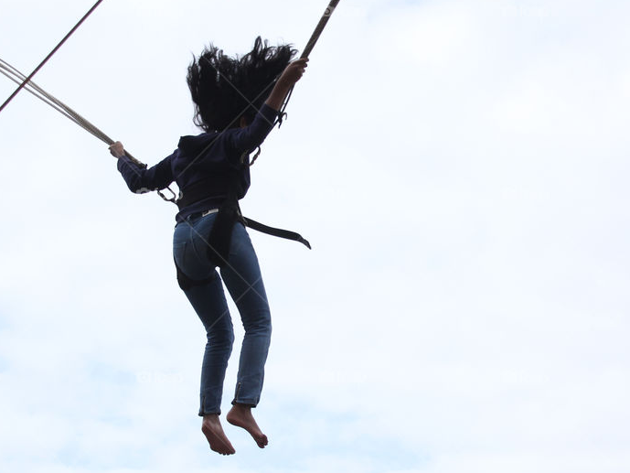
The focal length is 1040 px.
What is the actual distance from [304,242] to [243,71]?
1020mm

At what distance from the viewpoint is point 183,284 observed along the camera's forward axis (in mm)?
5631

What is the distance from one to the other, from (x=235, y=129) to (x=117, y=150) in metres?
1.25

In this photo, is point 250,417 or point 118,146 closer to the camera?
point 250,417

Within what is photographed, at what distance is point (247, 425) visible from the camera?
17.2 ft

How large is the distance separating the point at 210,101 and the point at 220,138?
429mm

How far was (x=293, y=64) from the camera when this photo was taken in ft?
16.9

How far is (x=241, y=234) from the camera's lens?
546 centimetres

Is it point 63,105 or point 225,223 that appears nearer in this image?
point 225,223

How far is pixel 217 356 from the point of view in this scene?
5.56 meters

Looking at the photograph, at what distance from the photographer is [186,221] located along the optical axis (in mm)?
5518

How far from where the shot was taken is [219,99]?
18.9ft

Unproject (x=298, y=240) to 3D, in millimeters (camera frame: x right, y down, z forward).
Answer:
(-92, 20, 5808)

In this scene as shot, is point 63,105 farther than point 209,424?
Yes

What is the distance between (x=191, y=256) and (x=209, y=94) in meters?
0.95

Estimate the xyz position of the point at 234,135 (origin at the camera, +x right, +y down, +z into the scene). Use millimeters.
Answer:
(-416, -520, 5346)

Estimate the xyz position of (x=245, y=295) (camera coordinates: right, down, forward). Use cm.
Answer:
(-36, 30, 540)

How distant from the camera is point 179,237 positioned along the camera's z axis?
218 inches

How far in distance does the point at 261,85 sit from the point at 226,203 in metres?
0.79

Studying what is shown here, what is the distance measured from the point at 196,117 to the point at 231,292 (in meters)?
1.08

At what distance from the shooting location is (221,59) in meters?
5.83
